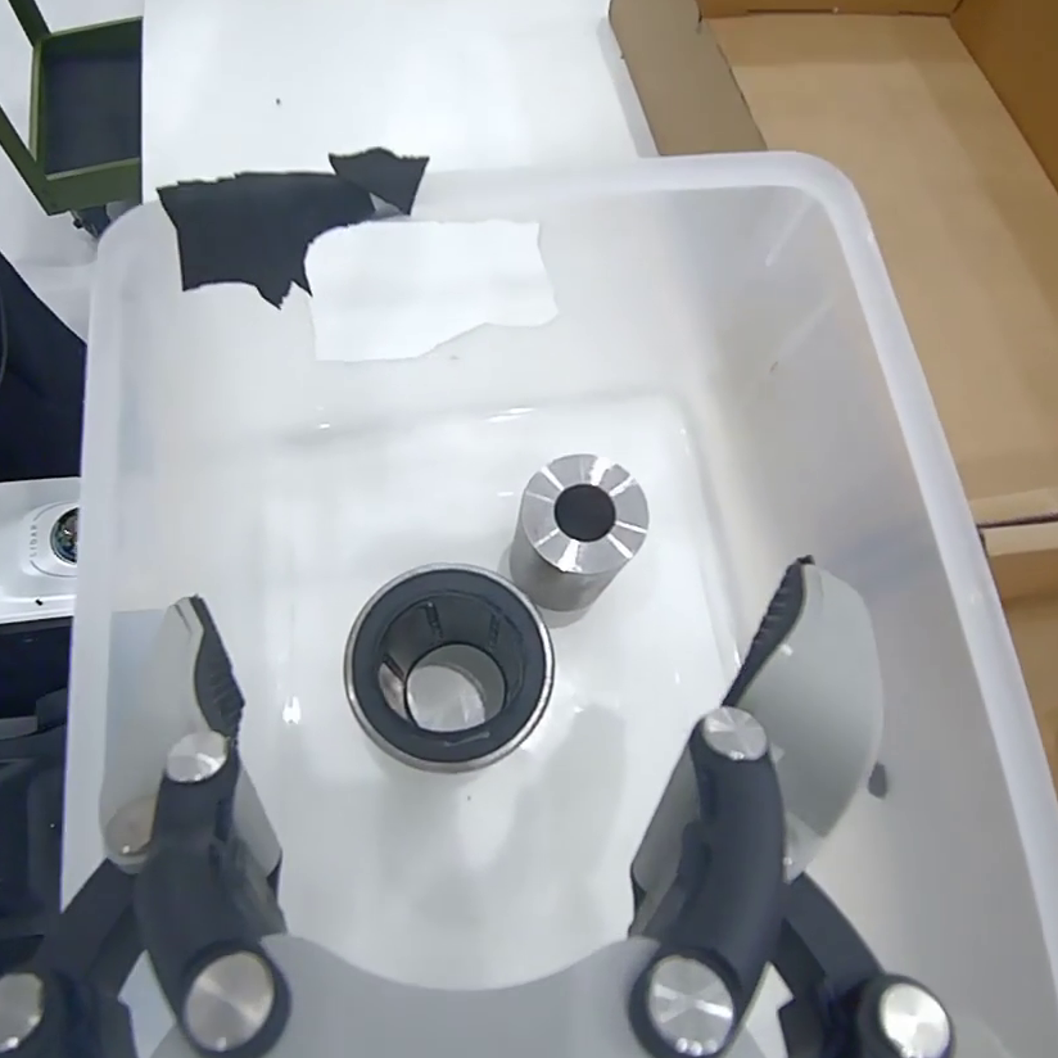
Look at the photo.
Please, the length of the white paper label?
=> 7.1cm.
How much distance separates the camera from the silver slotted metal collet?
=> 18.3cm.
